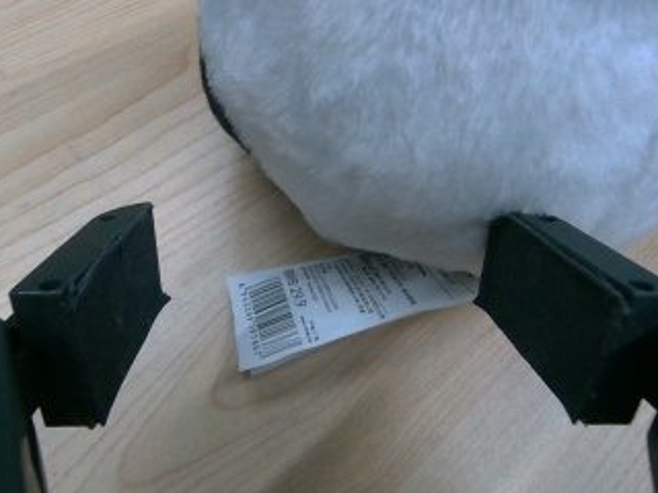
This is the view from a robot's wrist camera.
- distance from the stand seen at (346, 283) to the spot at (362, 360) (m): not in view
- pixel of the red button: red button not visible
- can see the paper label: true
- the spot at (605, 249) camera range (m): 0.081
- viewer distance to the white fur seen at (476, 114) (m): 0.093
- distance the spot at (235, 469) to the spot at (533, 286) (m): 0.085
